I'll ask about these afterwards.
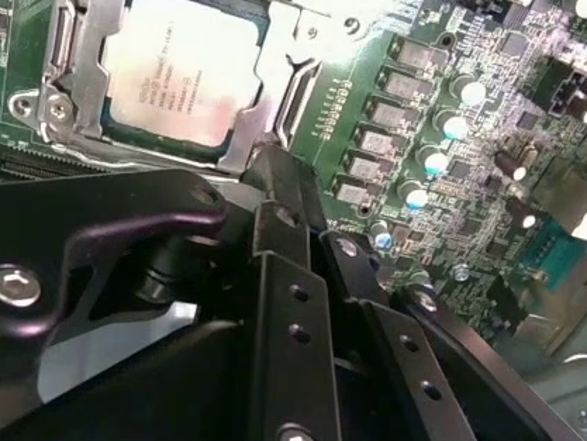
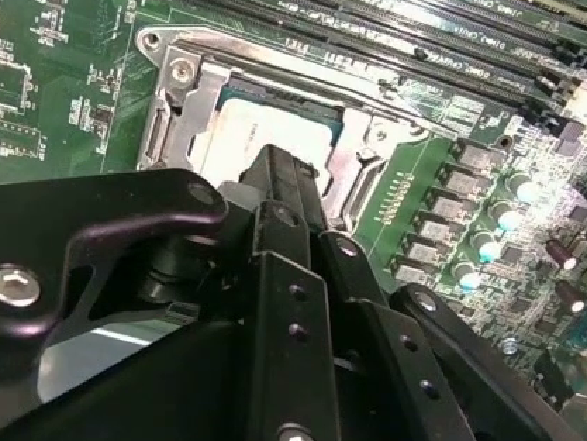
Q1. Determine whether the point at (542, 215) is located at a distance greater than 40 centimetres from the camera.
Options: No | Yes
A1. No

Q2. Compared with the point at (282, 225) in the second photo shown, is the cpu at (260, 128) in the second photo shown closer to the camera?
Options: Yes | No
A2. No

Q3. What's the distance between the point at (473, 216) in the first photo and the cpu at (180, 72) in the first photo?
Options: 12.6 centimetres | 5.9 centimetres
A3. 12.6 centimetres

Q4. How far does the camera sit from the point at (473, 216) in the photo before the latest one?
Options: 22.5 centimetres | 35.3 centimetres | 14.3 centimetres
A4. 22.5 centimetres

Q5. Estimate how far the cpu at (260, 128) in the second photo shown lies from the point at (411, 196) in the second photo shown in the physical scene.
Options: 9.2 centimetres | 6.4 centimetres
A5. 6.4 centimetres

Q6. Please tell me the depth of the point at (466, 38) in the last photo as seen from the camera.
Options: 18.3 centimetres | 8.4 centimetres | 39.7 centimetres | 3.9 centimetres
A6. 18.3 centimetres

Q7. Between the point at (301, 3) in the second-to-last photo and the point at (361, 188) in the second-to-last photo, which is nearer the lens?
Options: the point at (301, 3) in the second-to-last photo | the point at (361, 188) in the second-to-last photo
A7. the point at (301, 3) in the second-to-last photo

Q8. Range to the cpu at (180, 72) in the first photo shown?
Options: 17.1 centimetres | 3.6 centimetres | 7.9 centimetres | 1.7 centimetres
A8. 17.1 centimetres

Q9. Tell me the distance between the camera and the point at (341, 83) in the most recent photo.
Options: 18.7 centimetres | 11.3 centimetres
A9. 18.7 centimetres

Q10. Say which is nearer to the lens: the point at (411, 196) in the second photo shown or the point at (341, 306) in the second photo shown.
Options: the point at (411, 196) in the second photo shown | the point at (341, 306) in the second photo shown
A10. the point at (341, 306) in the second photo shown

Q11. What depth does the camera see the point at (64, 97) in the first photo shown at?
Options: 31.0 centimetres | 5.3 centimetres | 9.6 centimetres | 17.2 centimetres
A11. 17.2 centimetres

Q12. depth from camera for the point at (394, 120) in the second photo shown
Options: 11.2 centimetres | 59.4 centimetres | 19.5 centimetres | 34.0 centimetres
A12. 19.5 centimetres

